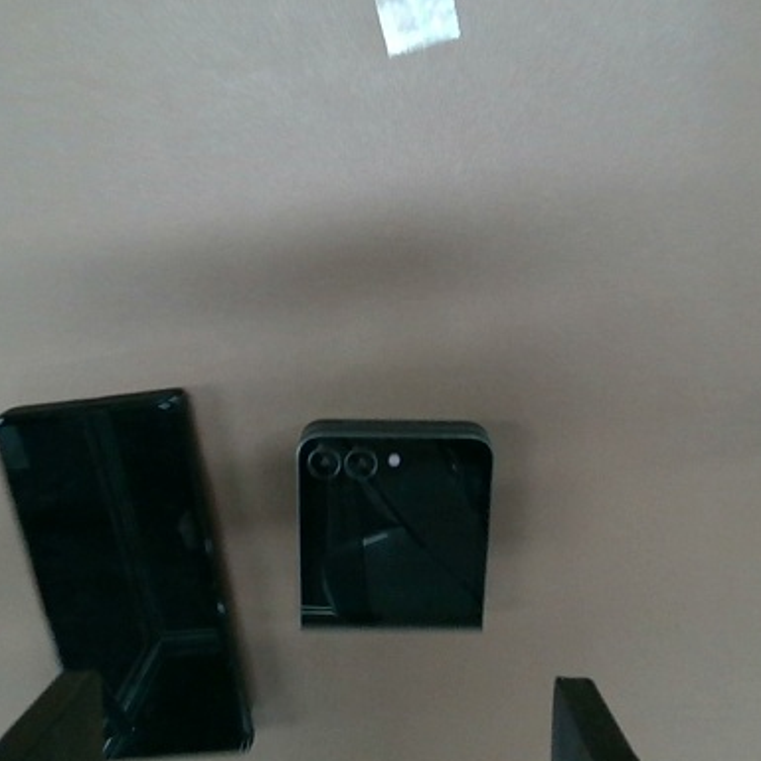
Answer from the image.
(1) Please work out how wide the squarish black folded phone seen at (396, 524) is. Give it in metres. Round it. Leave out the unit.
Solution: 0.07
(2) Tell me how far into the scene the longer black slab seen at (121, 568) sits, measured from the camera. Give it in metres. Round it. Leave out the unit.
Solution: 0.29
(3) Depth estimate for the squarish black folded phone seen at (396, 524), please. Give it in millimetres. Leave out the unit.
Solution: 282
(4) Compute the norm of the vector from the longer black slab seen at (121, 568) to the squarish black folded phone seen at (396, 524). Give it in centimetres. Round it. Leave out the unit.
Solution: 11
